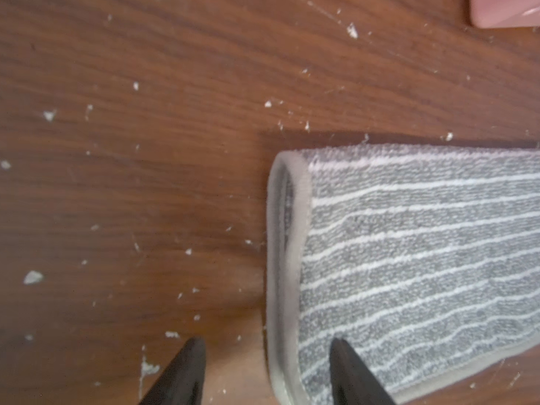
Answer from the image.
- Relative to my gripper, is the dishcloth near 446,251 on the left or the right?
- right
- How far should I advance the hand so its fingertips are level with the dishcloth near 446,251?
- around 2.2 in
